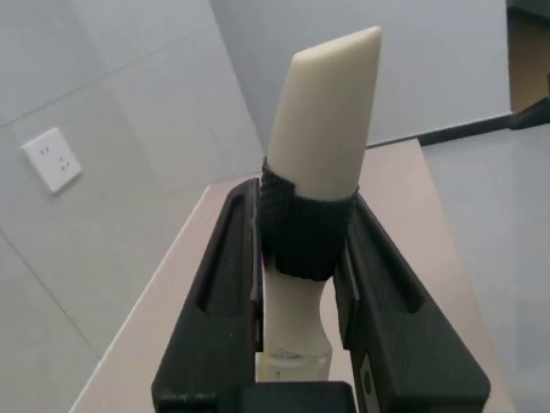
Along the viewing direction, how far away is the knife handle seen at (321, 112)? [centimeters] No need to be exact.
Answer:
8 cm
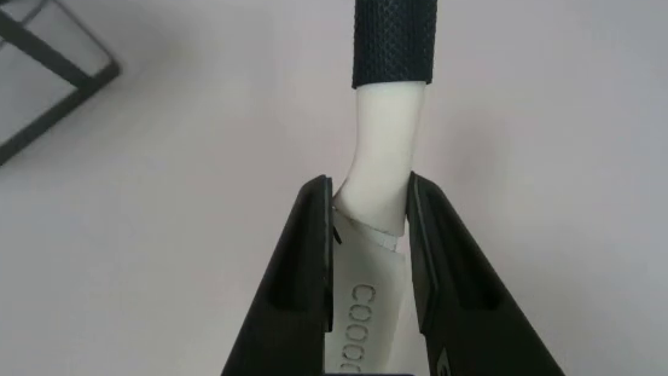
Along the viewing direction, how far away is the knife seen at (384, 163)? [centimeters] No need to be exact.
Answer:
11 cm
